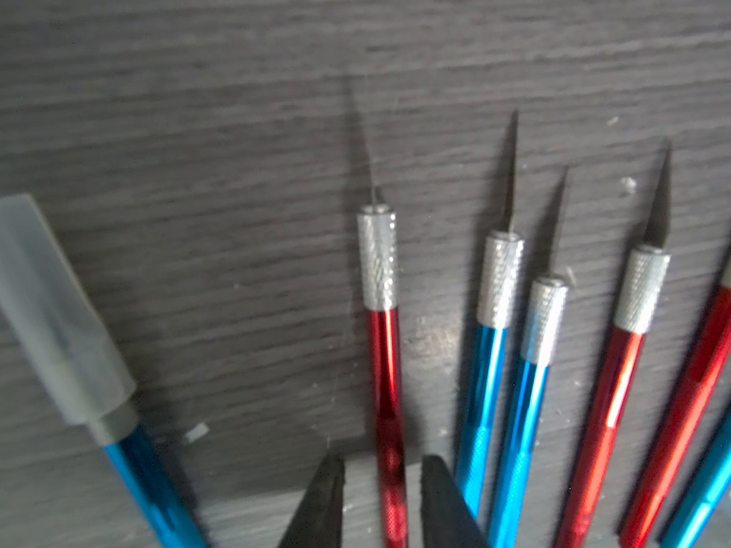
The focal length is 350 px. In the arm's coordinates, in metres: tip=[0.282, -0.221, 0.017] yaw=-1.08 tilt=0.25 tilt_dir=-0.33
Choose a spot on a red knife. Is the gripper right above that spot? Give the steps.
Red knife: pixel (389, 414)
Spot straight below the gripper: (376, 479)
Error right in the picture ≈ 0.002 m
Error up in the picture ≈ 0.023 m
Picture right, in the arm's axes = (cos(yaw), sin(yaw)) = (cos(-1.08), sin(-1.08)) = (0.471, -0.882)
Picture up, in the arm's axes = (-sin(yaw), cos(yaw)) = (0.882, 0.471)
Move = error right * picture right + error up * picture up = 0.002 * (0.471, -0.882) + 0.023 * (0.882, 0.471) = (0.021, 0.009) m
Goal = tip + move = (0.282, -0.221) + (0.021, 0.009) = (0.303, -0.212) m
Length of the move = sqrt(0.021^2 + 0.009^2) = 0.023 m
Lined up (within 0.02 m)? 0.023 >= 0.02, so no
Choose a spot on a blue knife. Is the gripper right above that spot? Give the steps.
Blue knife: pixel (161, 500)
Spot straight below the gripper: (376, 479)
Error right in the picture ≈ -0.052 m
Error up in the picture ≈ 0.006 m (measured in the arm's xy plane; from this camera angle, the point appears below the landing spot)
Picture right, in the arm's axes = (cos(yaw), sin(yaw)) = (cos(-1.08), sin(-1.08)) = (0.471, -0.882)
Picture up, in the arm's axes = (-sin(yaw), cos(yaw)) = (0.882, 0.471)
Move = error right * picture right + error up * picture up = -0.052 * (0.471, -0.882) + 0.006 * (0.882, 0.471) = (-0.019, 0.049) m
Goal = tip + move = (0.282, -0.221) + (-0.019, 0.049) = (0.263, -0.172) m
Length of the move = sqrt((-0.019)^2 + 0.049^2) = 0.053 m
Lined up (within 0.02 m)? 0.053 >= 0.02, so no
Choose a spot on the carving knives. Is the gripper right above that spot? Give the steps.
Carving knives: pixel (618, 393)
Spot straight below the gripper: (376, 479)
Error right in the picture ≈ 0.066 m
Error up in the picture ≈ 0.020 m
Picture right, in the arm's axes = (cos(yaw), sin(yaw)) = (cos(-1.08), sin(-1.08)) = (0.471, -0.882)
Picture up, in the arm's axes = (-sin(yaw), cos(yaw)) = (0.882, 0.471)
Move = error right * picture right + error up * picture up = 0.066 * (0.471, -0.882) + 0.020 * (0.882, 0.471) = (0.049, -0.049) m
Goal = tip + move = (0.282, -0.221) + (0.049, -0.049) = (0.331, -0.270) m
Length of the move = sqrt(0.049^2 + (-0.049)^2) = 0.069 m
Lined up (within 0.02 m)? 0.069 >= 0.02, so no
